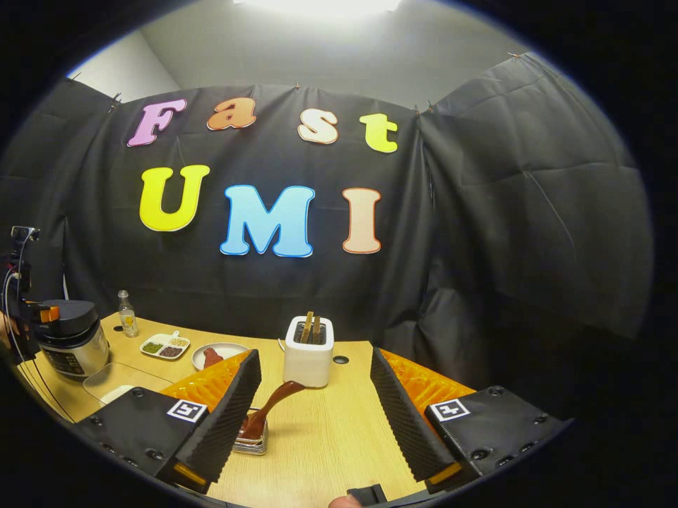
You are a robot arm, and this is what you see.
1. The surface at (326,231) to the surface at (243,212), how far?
335 millimetres
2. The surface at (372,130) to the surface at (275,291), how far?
934 millimetres
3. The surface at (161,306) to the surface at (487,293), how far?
1284 millimetres
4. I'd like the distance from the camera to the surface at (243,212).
788 millimetres
